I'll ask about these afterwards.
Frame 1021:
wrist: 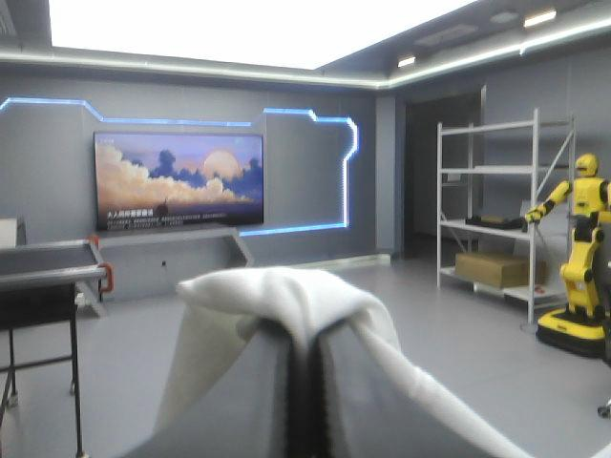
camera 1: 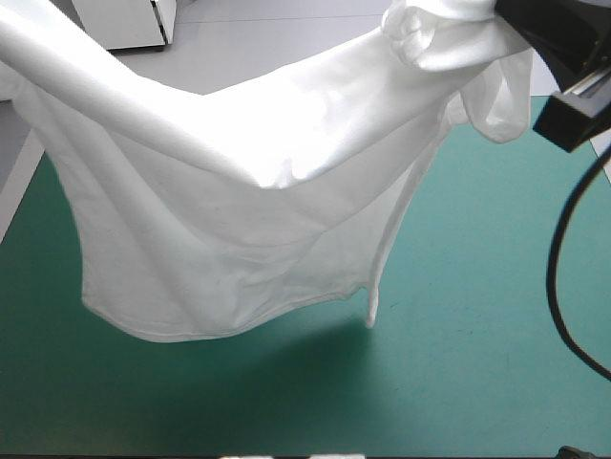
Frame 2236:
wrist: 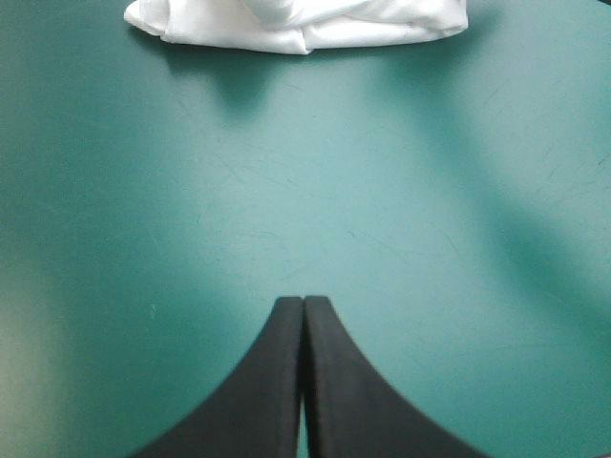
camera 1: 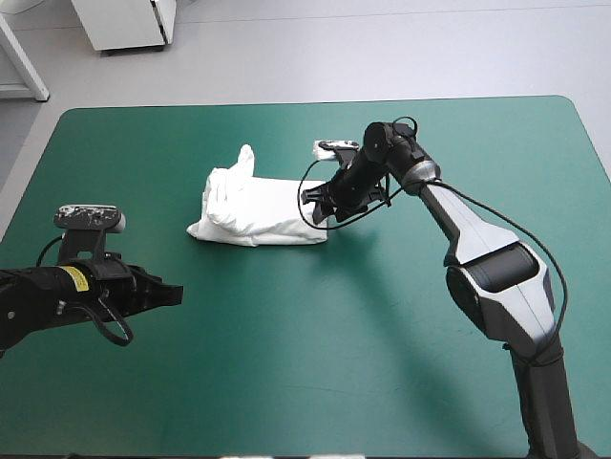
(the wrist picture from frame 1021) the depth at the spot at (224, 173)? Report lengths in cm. 530 cm.
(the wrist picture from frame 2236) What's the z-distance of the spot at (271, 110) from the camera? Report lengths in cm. 36 cm.
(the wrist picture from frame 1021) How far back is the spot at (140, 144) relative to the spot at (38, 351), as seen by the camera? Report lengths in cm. 117 cm.
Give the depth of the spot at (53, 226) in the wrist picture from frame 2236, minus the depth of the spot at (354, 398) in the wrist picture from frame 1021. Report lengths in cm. 24 cm.
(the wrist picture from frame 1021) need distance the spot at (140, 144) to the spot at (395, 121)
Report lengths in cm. 339 cm.
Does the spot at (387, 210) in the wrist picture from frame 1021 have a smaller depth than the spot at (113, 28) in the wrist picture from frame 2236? No.
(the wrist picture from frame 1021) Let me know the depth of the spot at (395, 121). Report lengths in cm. 648 cm.
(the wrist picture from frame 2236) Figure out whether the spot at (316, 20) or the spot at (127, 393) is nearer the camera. The spot at (127, 393).
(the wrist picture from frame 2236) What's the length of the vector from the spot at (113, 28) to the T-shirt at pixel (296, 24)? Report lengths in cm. 13 cm.
